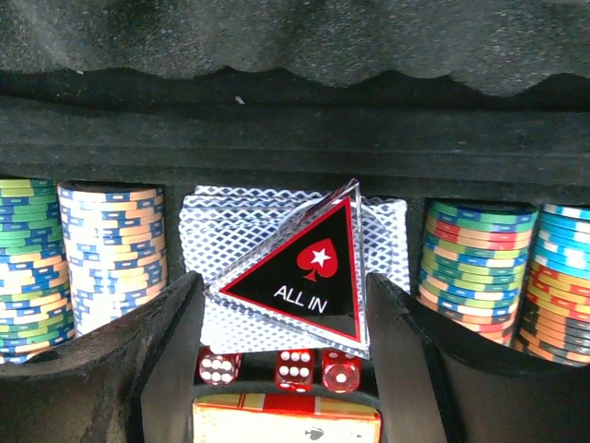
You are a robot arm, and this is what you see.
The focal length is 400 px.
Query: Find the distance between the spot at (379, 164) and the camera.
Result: Roughly 0.130 m.
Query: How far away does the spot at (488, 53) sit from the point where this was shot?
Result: Roughly 0.114 m.
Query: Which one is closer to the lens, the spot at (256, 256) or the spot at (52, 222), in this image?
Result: The spot at (256, 256).
